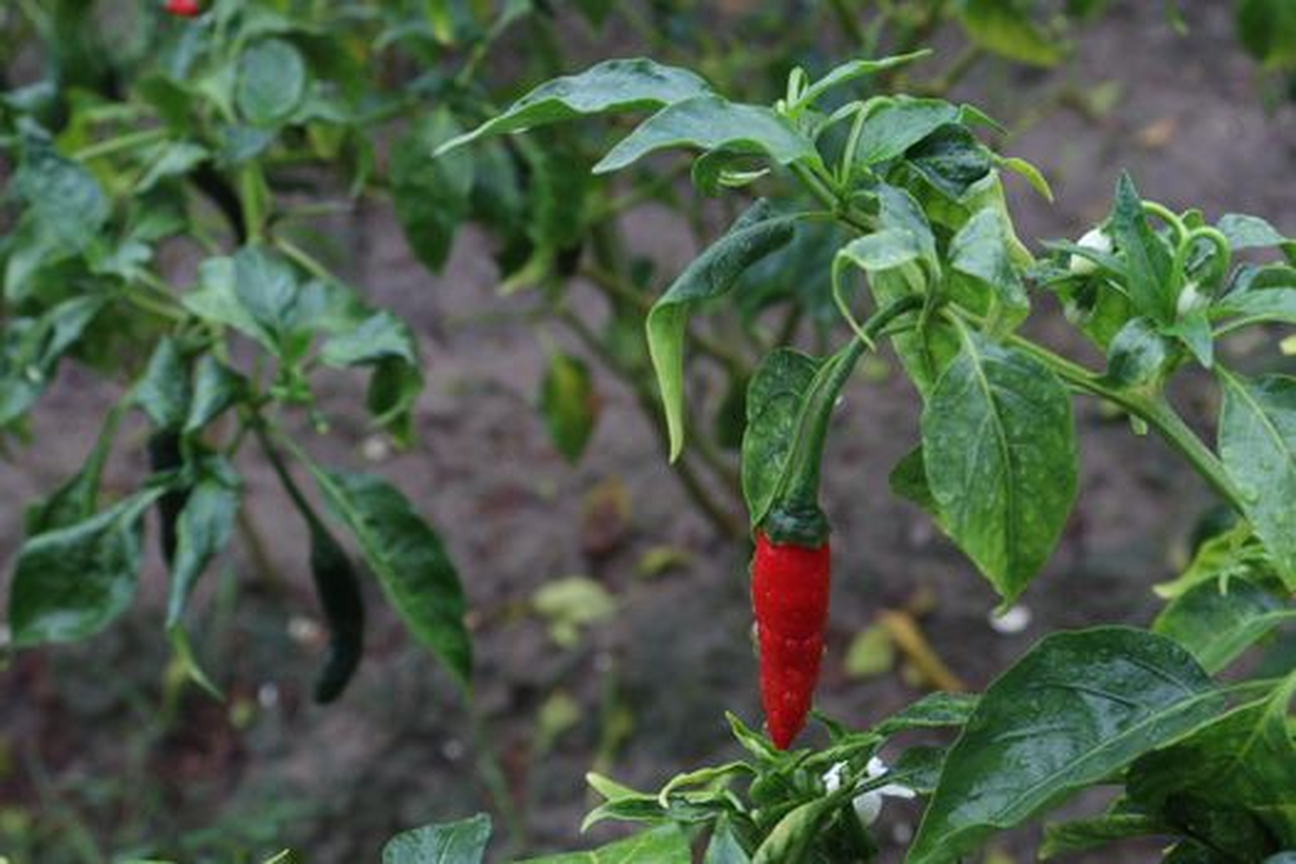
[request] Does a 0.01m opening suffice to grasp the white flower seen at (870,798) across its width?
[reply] no
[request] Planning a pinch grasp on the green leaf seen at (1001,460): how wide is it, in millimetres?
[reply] 35mm
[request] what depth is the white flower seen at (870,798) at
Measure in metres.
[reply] 0.72m
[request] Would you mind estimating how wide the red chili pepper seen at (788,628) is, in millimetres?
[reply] 17mm
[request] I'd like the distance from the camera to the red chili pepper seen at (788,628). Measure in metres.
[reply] 0.71m
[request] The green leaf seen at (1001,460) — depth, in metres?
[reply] 0.64m
